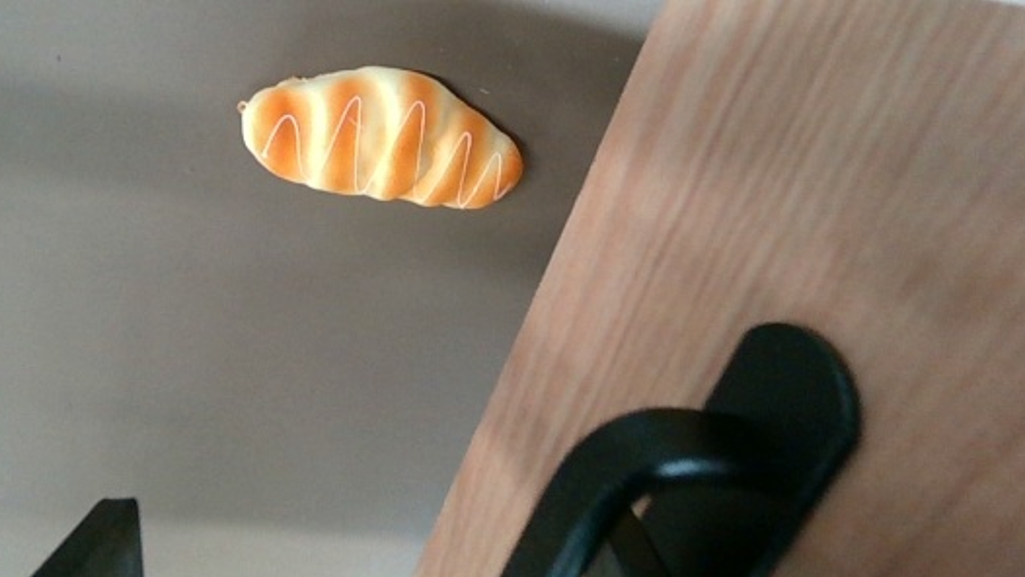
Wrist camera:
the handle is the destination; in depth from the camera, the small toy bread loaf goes closer
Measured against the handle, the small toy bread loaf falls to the left in the image.
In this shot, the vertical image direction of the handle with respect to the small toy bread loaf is down.
